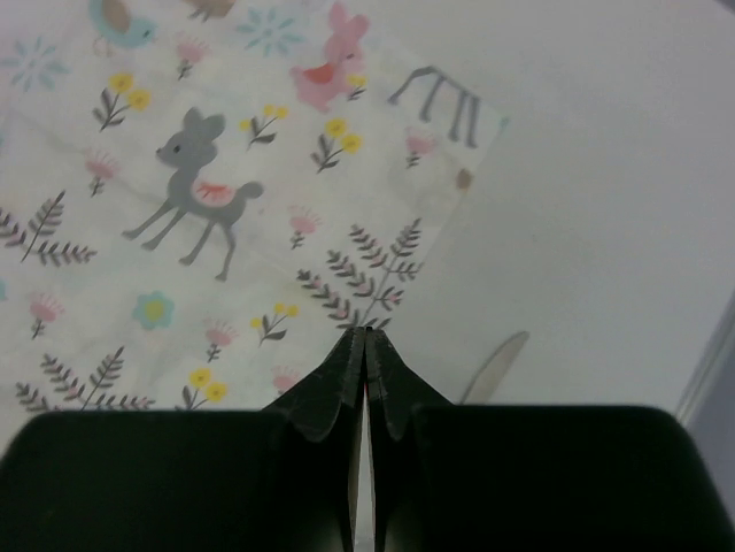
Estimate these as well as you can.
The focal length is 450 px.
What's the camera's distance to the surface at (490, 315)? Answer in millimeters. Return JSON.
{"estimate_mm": 337}
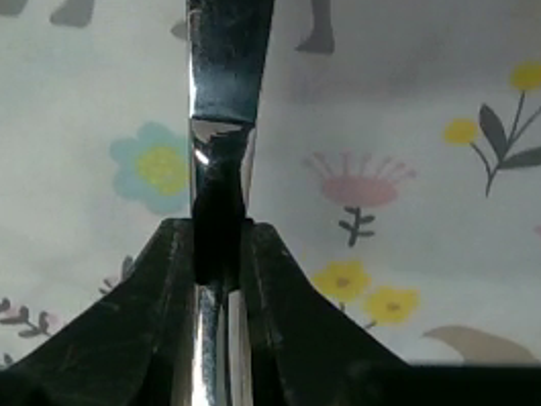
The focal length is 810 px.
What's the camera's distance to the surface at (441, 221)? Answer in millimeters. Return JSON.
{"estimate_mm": 193}
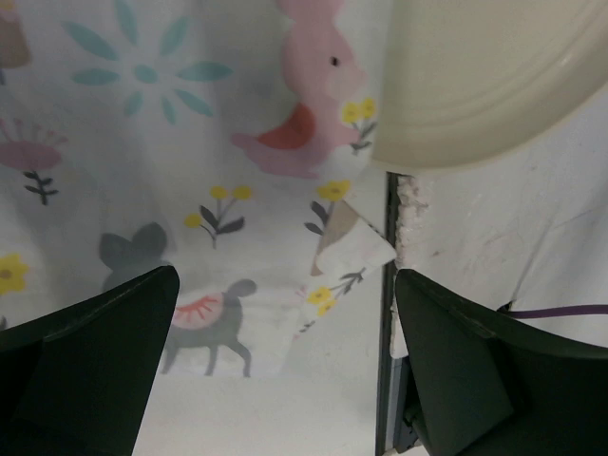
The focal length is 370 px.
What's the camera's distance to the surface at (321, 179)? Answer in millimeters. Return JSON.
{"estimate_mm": 166}
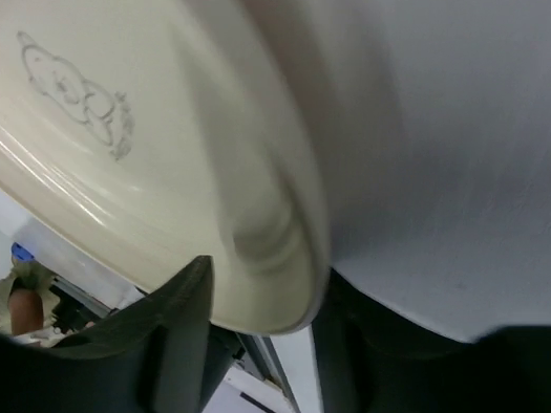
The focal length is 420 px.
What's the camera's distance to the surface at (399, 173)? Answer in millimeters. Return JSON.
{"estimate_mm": 94}
